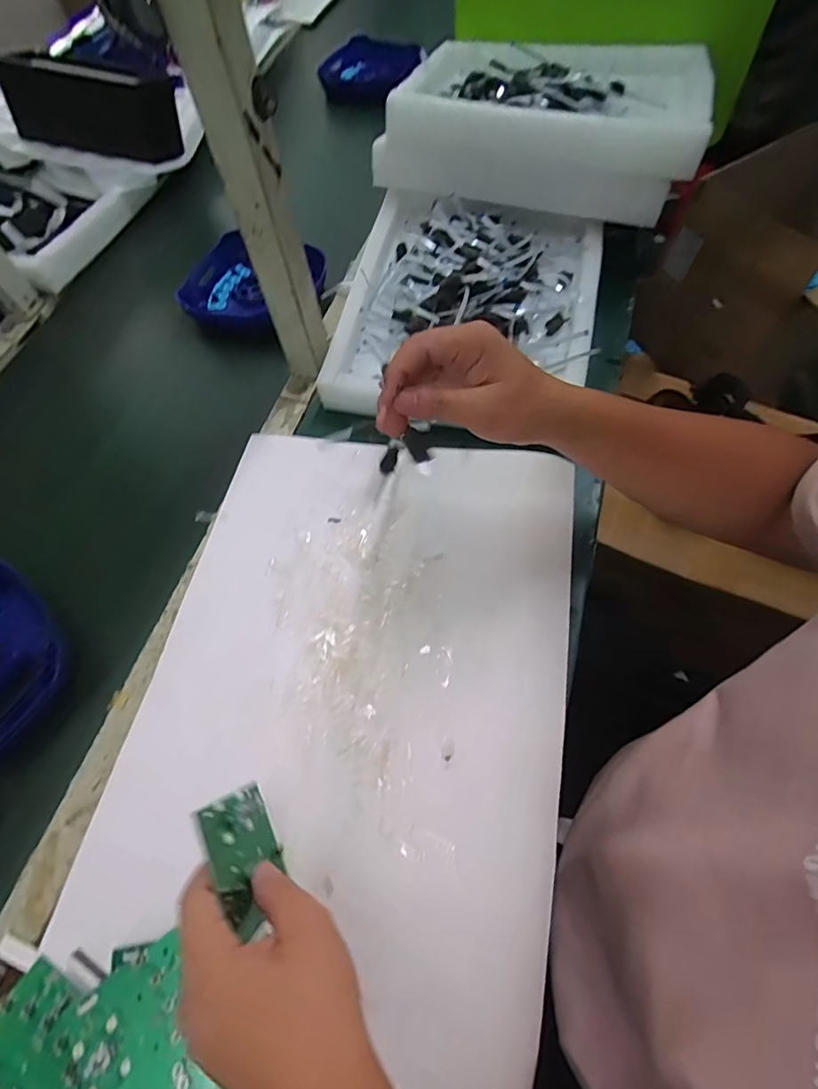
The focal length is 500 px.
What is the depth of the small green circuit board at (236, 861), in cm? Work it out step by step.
Endpoints: (215, 800), (260, 930)
Real span ≈ 9.2 cm
Span in the image = √((260 − 215)² + (930 − 800)²) = 138 px
Depth = focal length × real span / span in the image = 500 × 9.2 / 138 = 33.3 cm
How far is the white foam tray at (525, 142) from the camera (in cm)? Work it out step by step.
Endpoints: (374, 142), (707, 146)
Real span ≈ 42.7 cm
Span in the image = √((707 − 374)² + (146 − 142)²) = 333 px
Depth = focal length × real span / span in the image = 500 × 42.7 / 333 = 64.1 cm
